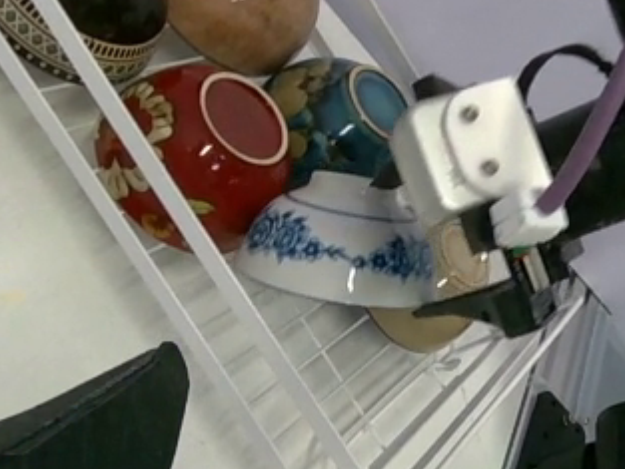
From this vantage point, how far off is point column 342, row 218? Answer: That's 407 millimetres.
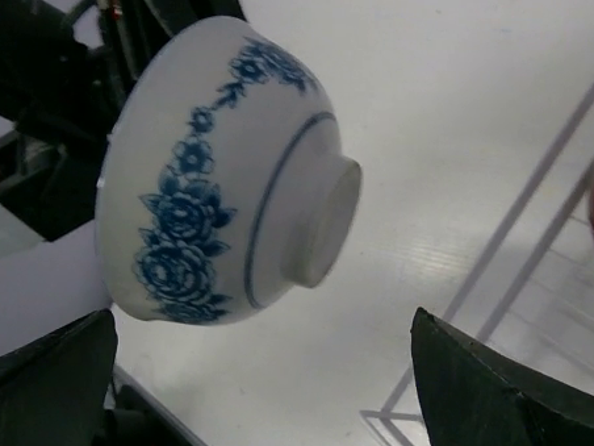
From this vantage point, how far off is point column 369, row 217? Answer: That's 551 millimetres.
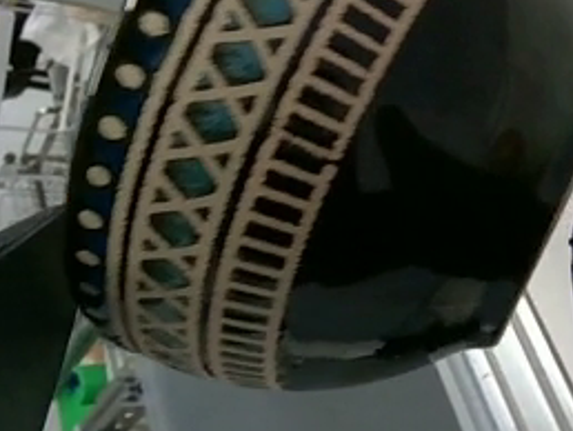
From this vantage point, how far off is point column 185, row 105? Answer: That's 112 millimetres.
